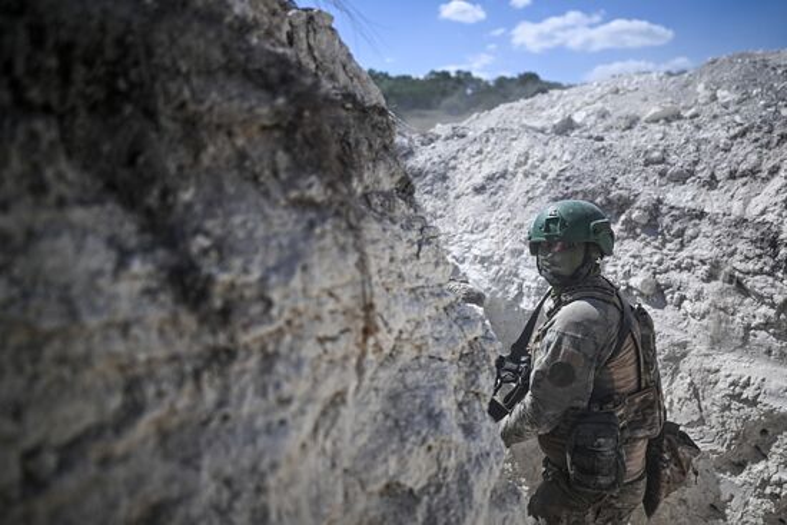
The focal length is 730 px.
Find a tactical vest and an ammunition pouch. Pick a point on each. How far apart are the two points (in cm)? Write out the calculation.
Tactical vest: at (618, 381), depth ≈ 223.0 cm
Ammunition pouch: at (667, 465), depth ≈ 233.1 cm
Gap across the image ≈ 34.3 cm
Depth gap = 233.1 − 223.0 = 10.1 cm
Total distance = √(gap across the image² + depth gap²) = √(34.3² + 10.1²) = 35.8 cm
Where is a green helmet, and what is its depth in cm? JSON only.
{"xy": [571, 225], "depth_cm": 232.1}
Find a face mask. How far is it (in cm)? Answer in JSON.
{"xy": [560, 261], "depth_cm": 235.9}
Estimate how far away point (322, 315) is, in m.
1.381
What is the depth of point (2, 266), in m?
1.156
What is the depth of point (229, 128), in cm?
134.1
